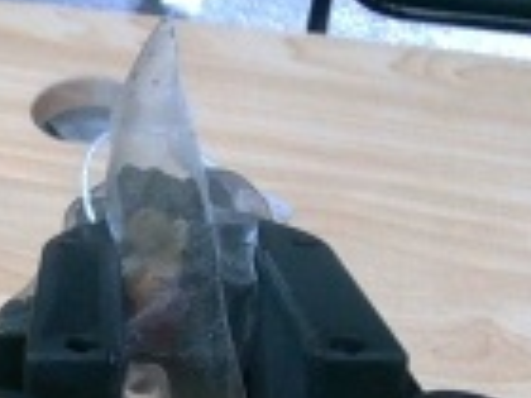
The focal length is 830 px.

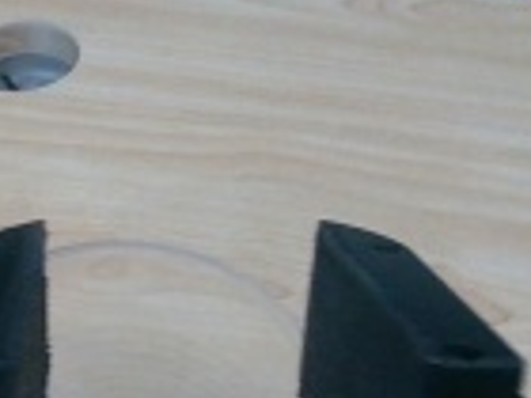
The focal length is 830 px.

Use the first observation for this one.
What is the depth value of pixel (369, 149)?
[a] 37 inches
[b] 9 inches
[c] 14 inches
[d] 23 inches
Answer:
c
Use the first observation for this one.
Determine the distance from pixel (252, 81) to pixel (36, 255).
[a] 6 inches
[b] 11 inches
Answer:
a
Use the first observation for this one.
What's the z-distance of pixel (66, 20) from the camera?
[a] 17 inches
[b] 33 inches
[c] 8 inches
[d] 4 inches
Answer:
a
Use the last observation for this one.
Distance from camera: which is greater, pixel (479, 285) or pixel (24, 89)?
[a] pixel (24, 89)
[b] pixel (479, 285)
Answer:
a
